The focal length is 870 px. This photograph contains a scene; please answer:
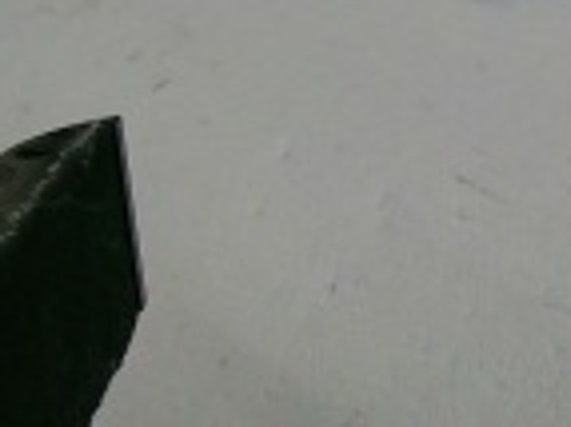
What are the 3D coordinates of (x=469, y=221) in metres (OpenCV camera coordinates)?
(0.042, 0.002, 0.195)

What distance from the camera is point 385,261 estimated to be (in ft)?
0.622

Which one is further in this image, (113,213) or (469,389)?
(469,389)

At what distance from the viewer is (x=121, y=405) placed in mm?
172

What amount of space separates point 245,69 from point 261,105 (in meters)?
0.015

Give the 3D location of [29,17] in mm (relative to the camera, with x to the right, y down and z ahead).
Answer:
(-71, -56, 257)

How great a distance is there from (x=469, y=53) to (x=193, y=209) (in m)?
0.088

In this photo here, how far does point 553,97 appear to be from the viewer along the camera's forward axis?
22.0 centimetres

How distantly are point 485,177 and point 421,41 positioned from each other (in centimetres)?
5.3

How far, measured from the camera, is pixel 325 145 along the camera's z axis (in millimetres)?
214

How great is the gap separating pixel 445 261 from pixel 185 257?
57mm

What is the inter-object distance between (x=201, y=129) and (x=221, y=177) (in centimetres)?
1.8

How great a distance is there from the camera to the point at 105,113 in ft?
0.749

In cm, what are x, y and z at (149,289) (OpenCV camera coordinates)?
(-2.8, 1.6, 19.1)

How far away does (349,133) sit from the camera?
21.7 centimetres

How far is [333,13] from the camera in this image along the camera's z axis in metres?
0.248

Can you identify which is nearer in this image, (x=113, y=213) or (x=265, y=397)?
(x=113, y=213)

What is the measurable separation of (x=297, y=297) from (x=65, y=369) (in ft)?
0.316

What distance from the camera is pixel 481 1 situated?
0.813 feet

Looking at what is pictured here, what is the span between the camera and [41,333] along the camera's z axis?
0.291 ft

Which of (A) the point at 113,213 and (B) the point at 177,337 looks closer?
(A) the point at 113,213
